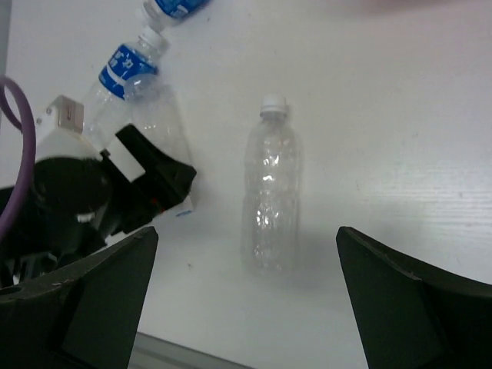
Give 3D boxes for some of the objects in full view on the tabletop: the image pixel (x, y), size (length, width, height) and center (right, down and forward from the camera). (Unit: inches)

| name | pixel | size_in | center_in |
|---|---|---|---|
| clear plastic bottle | [270, 216] | [8.7, 2.9, 0.9] | [1.0, 0.1, 15.1] |

